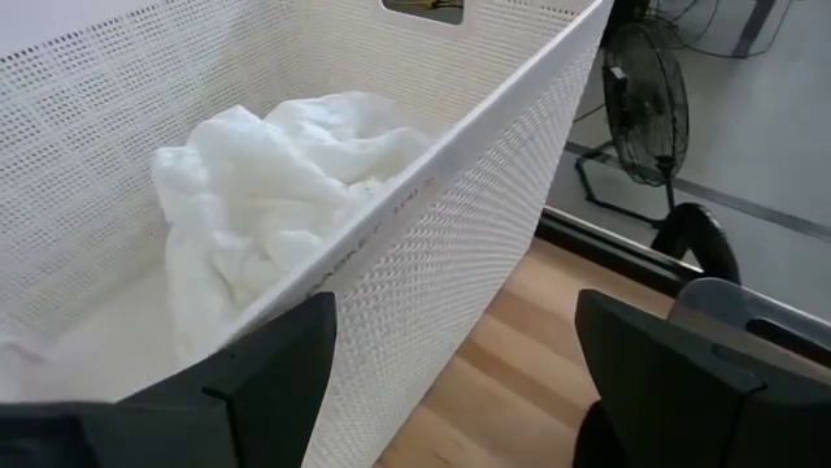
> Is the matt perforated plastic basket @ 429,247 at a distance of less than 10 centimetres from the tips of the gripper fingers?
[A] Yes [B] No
A
